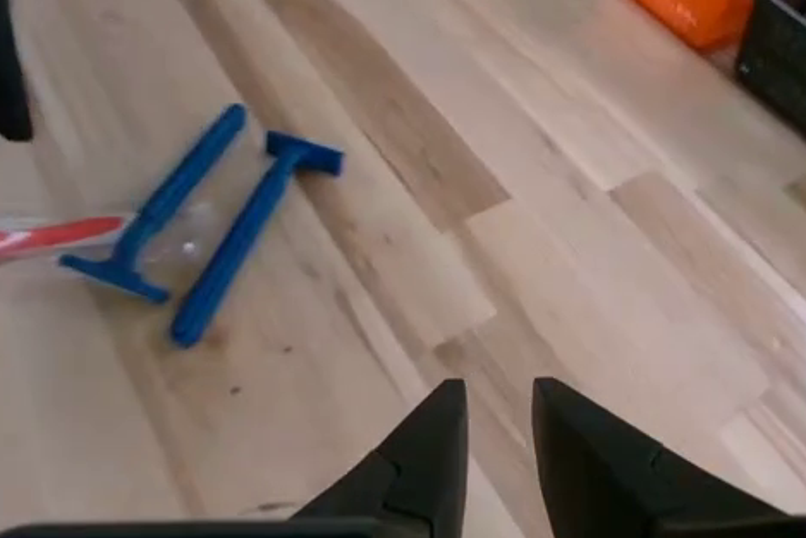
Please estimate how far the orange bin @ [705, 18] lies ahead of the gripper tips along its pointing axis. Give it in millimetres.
278mm.

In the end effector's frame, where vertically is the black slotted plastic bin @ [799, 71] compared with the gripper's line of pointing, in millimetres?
Up 68mm.

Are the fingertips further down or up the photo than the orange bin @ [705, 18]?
Down.

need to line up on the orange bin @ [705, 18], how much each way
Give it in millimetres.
Right 141mm, up 99mm.

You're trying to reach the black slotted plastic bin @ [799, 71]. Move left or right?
Right.

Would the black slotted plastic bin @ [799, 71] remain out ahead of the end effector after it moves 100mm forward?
Yes.

